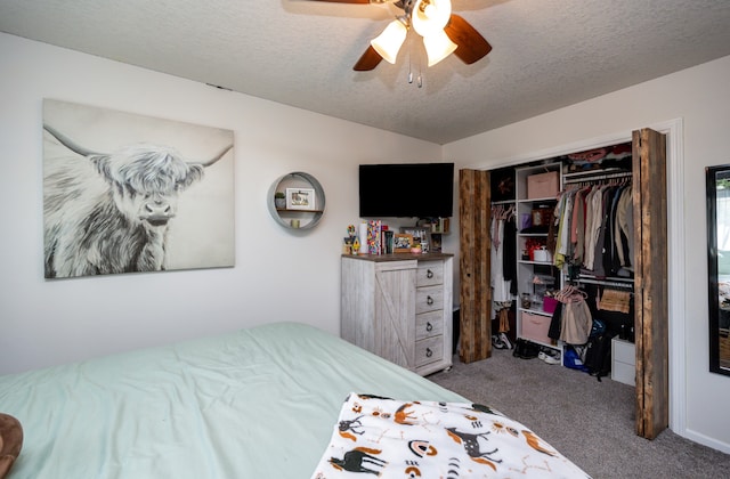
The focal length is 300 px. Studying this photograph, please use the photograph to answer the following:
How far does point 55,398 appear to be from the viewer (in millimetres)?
1076

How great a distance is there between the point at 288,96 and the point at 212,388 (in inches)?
85.7

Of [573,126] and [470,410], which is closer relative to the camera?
[470,410]

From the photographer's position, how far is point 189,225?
2168 millimetres

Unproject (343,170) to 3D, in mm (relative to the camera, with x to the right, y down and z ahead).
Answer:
(-211, -690, 2971)

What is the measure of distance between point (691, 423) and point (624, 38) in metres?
2.47

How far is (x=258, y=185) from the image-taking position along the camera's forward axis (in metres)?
2.47

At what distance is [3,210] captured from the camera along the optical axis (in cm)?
166

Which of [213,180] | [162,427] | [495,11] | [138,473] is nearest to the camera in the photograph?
[138,473]

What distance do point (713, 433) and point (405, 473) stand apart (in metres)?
2.53

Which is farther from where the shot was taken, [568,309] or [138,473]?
[568,309]

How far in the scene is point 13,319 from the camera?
66.6 inches

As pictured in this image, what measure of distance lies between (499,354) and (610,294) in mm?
1248

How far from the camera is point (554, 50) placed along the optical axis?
5.99 feet

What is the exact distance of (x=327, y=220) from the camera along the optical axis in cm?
286

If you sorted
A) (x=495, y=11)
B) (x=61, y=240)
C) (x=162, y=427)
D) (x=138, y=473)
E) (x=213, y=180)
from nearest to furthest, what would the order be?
(x=138, y=473)
(x=162, y=427)
(x=495, y=11)
(x=61, y=240)
(x=213, y=180)

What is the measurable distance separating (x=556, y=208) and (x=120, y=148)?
384cm

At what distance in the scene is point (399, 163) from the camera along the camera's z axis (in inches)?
129

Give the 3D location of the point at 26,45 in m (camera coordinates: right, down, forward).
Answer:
(-1.95, -1.12, 1.71)

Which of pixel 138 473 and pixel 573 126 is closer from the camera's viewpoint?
pixel 138 473

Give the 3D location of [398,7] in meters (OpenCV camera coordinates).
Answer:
(0.15, -1.04, 1.33)

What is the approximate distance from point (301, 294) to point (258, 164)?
118cm

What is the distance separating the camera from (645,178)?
192cm
